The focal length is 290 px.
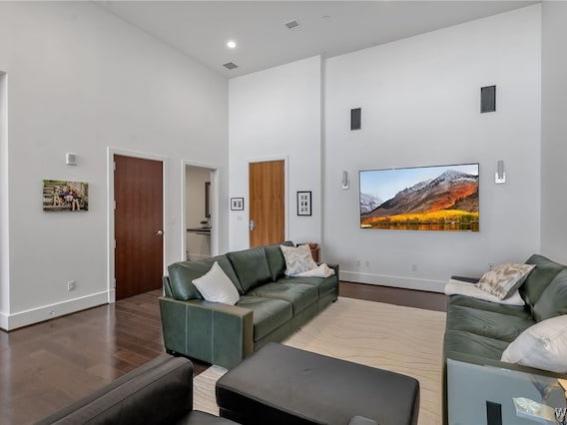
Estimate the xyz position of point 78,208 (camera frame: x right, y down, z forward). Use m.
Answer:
(-2.74, -0.06, 4.04)

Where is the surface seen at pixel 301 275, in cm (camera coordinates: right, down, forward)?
(25, 84, 388)

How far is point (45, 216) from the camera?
12.3 feet

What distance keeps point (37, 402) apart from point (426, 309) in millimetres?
4017

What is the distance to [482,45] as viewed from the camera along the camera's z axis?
169 inches

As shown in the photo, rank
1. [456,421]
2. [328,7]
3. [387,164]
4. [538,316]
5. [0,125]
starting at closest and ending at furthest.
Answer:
[456,421], [538,316], [0,125], [328,7], [387,164]

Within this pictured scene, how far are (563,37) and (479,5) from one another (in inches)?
52.4

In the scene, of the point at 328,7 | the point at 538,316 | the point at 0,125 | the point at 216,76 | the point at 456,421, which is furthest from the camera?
the point at 216,76

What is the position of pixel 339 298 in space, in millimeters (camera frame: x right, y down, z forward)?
(847, 1290, 4331)

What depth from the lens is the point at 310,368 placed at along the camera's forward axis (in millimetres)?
1722

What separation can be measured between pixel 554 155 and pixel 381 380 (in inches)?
147

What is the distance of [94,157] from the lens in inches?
166

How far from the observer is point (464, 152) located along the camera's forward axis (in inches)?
174

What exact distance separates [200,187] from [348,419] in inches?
287

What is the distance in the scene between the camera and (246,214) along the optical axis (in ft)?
21.0

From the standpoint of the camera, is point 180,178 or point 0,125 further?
point 180,178

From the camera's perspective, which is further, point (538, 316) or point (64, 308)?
point (64, 308)

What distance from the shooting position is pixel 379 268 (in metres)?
5.09

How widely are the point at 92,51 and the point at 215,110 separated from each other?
2.43 m

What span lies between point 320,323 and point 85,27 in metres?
4.99

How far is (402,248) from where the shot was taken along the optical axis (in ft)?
16.1

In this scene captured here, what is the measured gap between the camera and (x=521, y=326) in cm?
220
